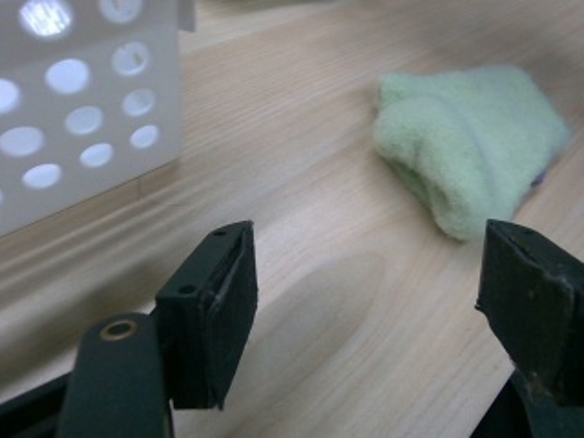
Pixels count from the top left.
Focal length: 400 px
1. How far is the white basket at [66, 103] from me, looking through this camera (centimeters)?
9.7 centimeters
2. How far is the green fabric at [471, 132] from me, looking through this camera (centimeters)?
16.3 centimeters
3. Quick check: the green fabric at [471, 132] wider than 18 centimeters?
no
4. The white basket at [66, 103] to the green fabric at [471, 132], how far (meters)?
0.139 meters
